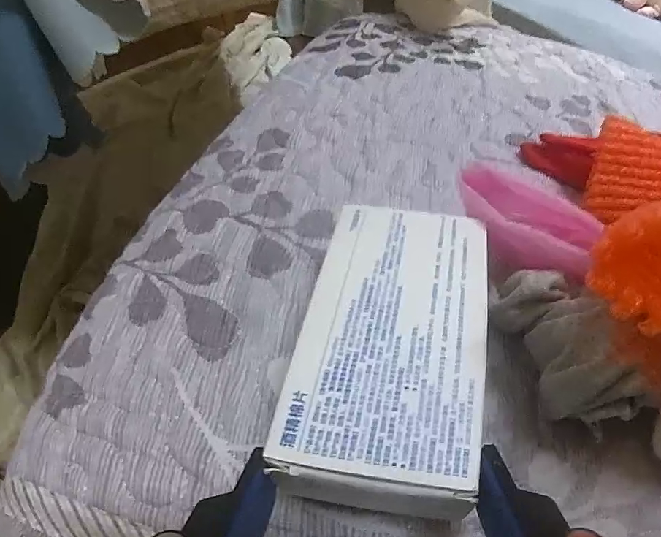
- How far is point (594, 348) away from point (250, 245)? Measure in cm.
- Straight line: 14.6 cm.
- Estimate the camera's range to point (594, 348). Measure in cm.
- Depth: 11.3 cm.
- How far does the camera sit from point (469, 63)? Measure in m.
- Maybe 0.341 m.
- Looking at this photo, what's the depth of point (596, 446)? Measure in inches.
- Roughly 5.1 in from the viewpoint.
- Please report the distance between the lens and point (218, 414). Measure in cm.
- Looks like 14.6 cm.
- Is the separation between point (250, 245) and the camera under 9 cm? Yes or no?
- No.
